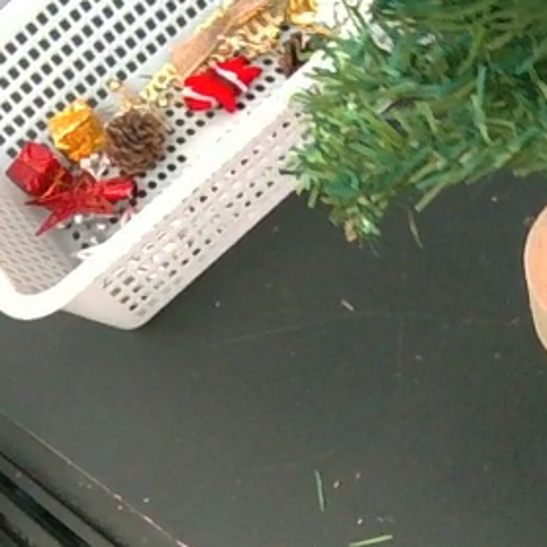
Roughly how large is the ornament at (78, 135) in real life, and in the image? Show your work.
Actual span ≈ 4.0 cm
Opposite edges: (62, 110), (91, 154)
Apparent span = √((91 − 62)² + (154 − 110)²) = 53 px
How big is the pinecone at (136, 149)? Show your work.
Actual span ≈ 4.3 cm
Opposite edges: (136, 110), (136, 173)
Apparent span = 173 − 110 = 63 px
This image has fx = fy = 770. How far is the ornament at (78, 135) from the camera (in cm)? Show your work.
Depth = focal length × actual span / apparent span = 770 × 4.0 / 53 = 58.1 cm
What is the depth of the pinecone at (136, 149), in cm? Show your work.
Depth = focal length × actual span / apparent span = 770 × 4.3 / 63 = 52.6 cm
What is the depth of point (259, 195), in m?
0.474
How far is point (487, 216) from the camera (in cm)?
44.2
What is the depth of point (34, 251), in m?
0.517
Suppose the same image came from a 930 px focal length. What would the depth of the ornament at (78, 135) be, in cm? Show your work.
Depth = focal length × actual span / apparent span = 930 × 4.0 / 53 = 70.2 cm
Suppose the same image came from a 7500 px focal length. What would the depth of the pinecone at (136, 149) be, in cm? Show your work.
Depth = focal length × actual span / apparent span = 7500 × 4.3 / 63 = 511.9 cm
